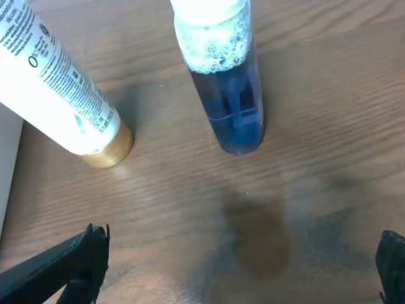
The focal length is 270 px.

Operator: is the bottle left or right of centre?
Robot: left
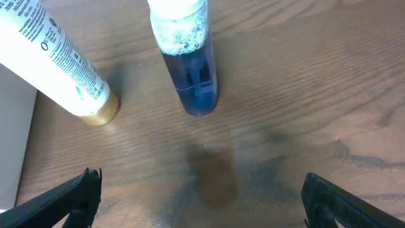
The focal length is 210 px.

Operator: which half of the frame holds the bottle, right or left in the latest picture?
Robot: left
